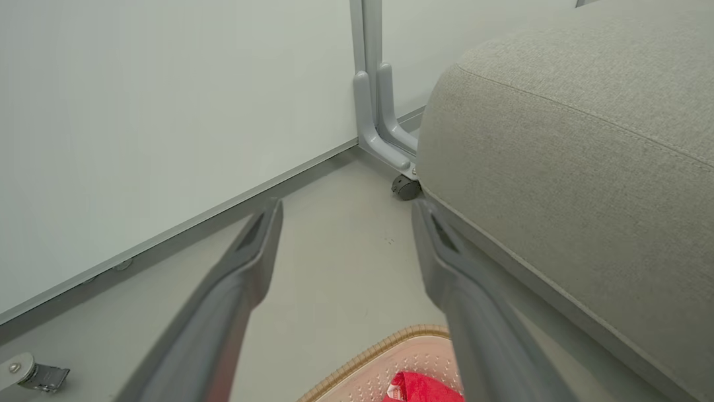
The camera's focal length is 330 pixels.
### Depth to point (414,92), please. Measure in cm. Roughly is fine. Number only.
84

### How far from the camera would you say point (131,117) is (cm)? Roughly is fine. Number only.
46

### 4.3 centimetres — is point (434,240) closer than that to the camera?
nope

